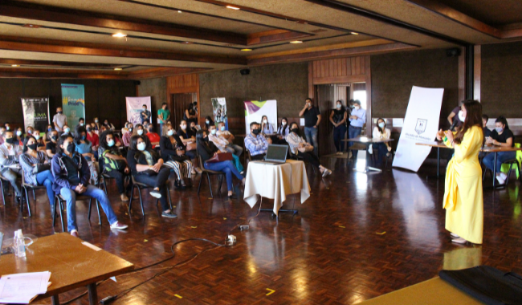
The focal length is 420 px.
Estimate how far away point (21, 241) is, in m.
2.488
